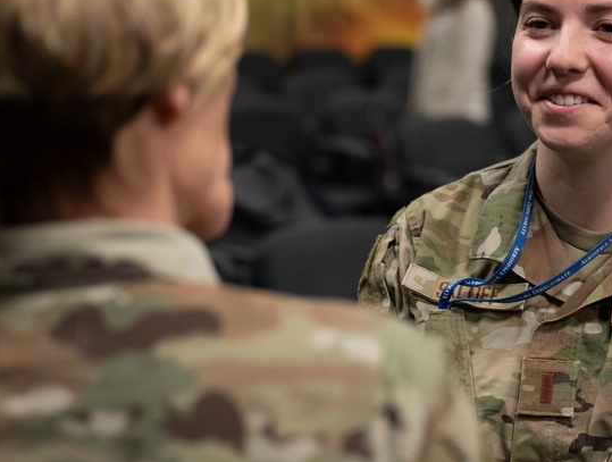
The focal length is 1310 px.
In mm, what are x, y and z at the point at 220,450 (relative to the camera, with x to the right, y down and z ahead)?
(-48, 123, 736)

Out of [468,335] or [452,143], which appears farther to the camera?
[452,143]

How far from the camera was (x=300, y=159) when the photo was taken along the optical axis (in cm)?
622

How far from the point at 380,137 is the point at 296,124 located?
673 mm

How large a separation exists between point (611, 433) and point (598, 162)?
0.31 m

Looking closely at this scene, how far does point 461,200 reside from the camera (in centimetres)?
163

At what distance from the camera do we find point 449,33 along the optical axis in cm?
610

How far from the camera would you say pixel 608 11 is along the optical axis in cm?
149

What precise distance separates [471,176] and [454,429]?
0.93 meters

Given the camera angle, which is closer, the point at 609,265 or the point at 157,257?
the point at 157,257

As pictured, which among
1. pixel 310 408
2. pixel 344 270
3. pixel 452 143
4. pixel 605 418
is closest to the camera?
pixel 310 408

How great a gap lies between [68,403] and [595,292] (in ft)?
2.86

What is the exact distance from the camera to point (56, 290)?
795mm

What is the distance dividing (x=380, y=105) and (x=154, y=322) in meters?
6.63

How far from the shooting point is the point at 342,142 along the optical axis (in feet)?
22.7

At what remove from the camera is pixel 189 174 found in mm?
832

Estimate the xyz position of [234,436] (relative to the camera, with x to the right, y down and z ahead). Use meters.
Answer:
(-0.04, 0.12, 0.74)

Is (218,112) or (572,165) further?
(572,165)

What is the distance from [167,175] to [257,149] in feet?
12.8

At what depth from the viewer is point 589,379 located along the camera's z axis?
1467 mm

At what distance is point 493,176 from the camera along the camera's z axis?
166 cm

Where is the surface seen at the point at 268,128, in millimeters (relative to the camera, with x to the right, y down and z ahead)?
(-178, -487, 6282)

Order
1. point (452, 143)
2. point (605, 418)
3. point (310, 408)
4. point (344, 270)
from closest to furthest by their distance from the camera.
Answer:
point (310, 408), point (605, 418), point (344, 270), point (452, 143)
